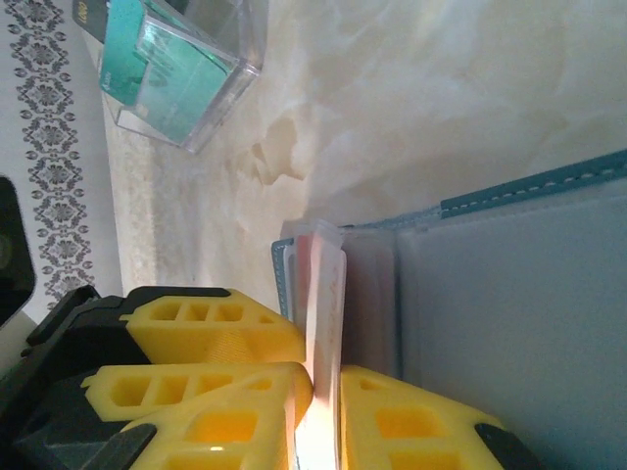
how much do we shift the wrist sideways to center the fingers on the textured blue-grey strip at (600, 170) -> Right 5.2 centimetres.
Should the gripper go up or down in the onboard camera view so it's aimed squarely at the textured blue-grey strip at (600, 170)? -> Up.
